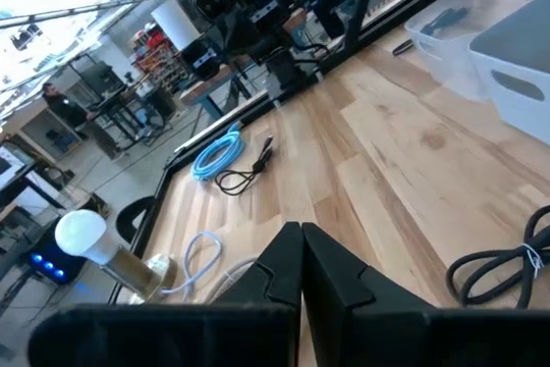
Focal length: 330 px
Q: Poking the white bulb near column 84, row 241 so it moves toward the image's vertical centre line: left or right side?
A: left
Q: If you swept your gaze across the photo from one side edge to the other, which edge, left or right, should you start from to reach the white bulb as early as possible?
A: left
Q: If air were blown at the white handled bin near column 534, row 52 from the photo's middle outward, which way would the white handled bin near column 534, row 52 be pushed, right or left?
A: right
